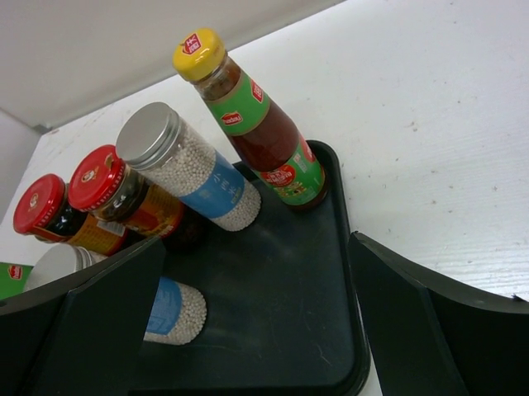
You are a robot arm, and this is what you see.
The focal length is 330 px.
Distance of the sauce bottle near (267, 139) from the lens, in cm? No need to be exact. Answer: 24 cm, roughly.
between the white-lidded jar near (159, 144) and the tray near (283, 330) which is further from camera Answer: the tray
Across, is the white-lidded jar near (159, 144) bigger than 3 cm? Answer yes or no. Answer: yes
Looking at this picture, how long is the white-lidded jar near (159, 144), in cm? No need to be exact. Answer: 15 cm, roughly.
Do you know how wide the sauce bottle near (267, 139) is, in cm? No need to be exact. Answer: Around 4 cm across.
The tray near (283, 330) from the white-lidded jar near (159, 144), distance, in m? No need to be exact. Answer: It's about 0.19 m.
